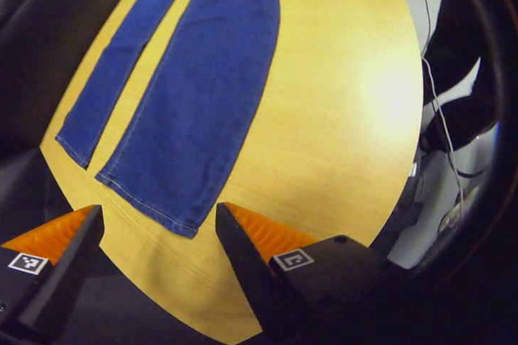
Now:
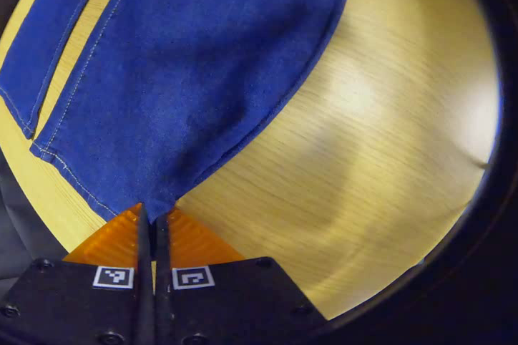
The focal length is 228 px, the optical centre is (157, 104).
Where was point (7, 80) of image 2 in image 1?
[68, 133]
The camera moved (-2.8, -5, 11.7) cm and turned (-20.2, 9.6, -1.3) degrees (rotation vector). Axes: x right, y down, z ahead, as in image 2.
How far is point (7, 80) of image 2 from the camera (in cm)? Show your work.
Same point in image 1: (68, 133)
Lens distortion: too large to triangulate
Depth ≈ 33.0 cm
